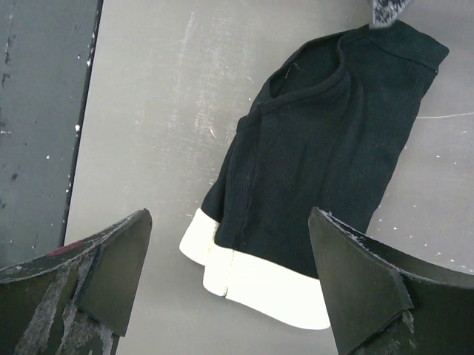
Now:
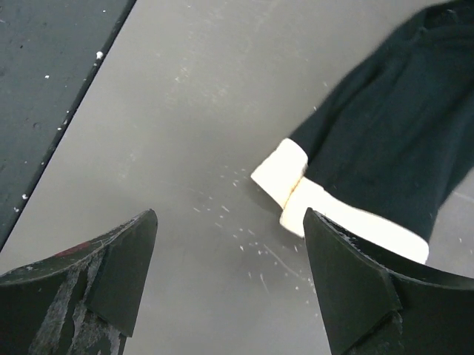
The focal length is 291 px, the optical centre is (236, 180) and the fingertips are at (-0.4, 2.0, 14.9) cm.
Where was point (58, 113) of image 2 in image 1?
[63, 180]
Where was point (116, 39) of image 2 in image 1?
[85, 112]
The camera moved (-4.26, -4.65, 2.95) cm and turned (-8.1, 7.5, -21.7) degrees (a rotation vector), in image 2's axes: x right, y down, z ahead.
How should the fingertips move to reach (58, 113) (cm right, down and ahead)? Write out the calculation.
Same point in image 1: (63, 180)
Lens distortion: small
Corrected for the turn = (63, 180) rotated by (8.1, -7.5, 21.7) degrees = (24, 58)
Parallax in y = 58 - 113 = -55 px
Pixels from centre = 58 - 180 = -122 px
Depth = (focal length * move down - pixels from centre * move ahead) / parallax = (291 * (-4.65) - (-122) * 2.95) / (-55) = (-1353.15 - (-359.9)) / (-55) = -993.25 / (-55) = 18.1 cm
Right of the camera ≈ -11.3 cm
Down from the camera ≈ -4.2 cm
From the fingertips = (right, down, depth) - fingertips = (-11.3, -4.2, 18.1) - (-0.4, 2.0, 14.9) = (-10.9, -6.2, 3.2) cm
Would the fingertips close on that exact spot? no
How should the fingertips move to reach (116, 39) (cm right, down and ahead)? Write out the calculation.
Same point in image 1: (85, 112)
Lens distortion: small
Corrected for the turn = (85, 112) rotated by (8.1, -7.5, 21.7) degrees = (73, -7)
Parallax in y = -7 - 39 = -46 px
Pixels from centre = -7 - 180 = -187 px
Depth = (focal length * move down - pixels from centre * move ahead) / parallax = (291 * (-4.65) - (-187) * 2.95) / (-46) = (-1353.15 - (-551.65)) / (-46) = -801.5 / (-46) = 17.4 cm
Right of the camera = (x - centre x) * depth / focal length = (116 - 236) * 17.4 / 291 = -7.2 cm
Down from the camera = (y - centre y) * depth / focal length = (39 - 180) * 17.4 / 291 = -8.4 cm
From the fingertips = (right, down, depth) - fingertips = (-7.2, -8.4, 17.4) - (-0.4, 2.0, 14.9) = (-6.8, -10.4, 2.5) cm
Would the fingertips close on that exact spot? no
